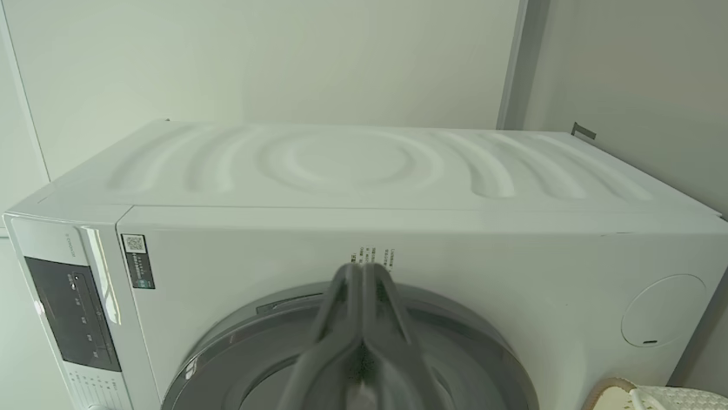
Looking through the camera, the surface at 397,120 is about 1.037 m away.
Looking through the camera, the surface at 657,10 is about 0.643 m away.
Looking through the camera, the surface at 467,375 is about 0.460 m away.
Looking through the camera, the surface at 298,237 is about 0.403 m away.
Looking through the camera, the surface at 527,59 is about 0.996 m away.
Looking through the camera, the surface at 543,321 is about 0.471 m away.
